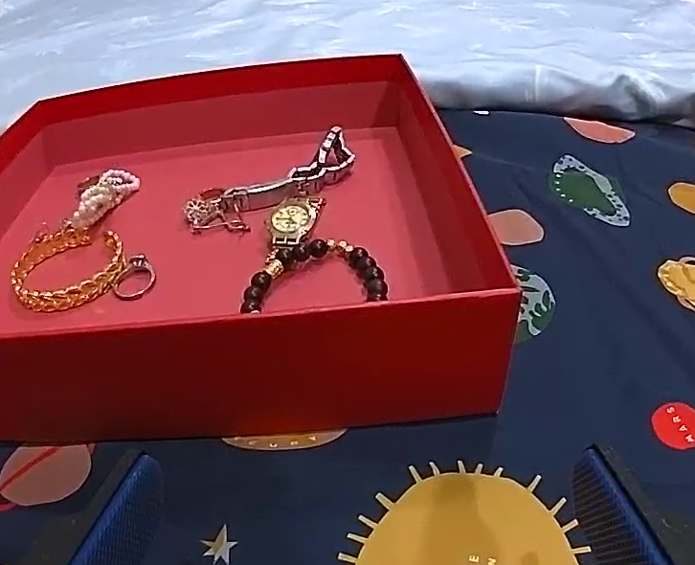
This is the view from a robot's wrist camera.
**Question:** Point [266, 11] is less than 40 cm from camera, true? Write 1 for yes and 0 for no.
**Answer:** 0

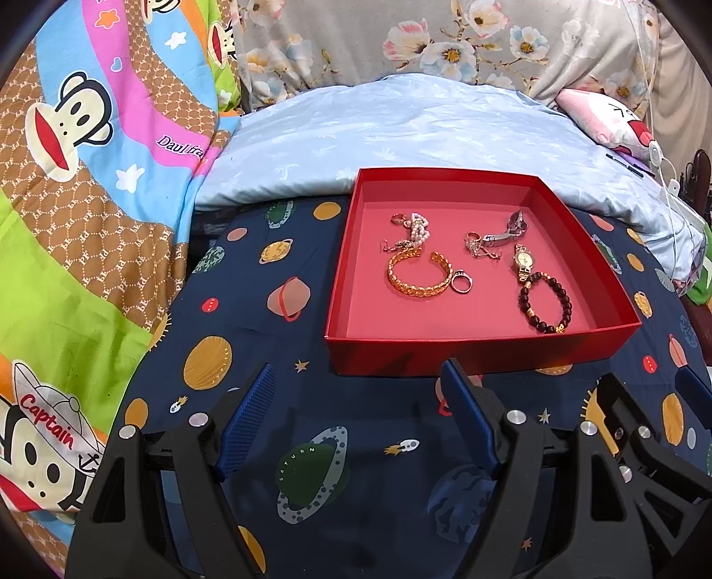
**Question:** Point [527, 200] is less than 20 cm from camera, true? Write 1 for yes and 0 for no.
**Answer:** 0

